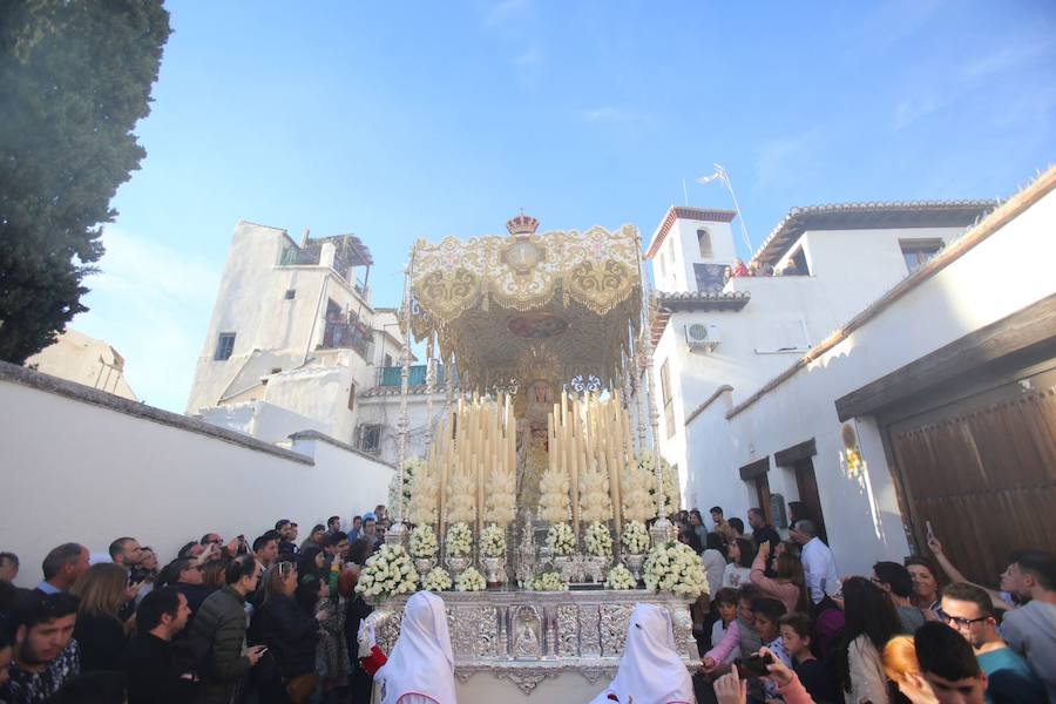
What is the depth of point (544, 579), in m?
4.137
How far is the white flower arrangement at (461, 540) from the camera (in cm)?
432.8
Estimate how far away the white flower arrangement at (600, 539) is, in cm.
433.6
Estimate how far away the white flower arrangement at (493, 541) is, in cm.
434.8
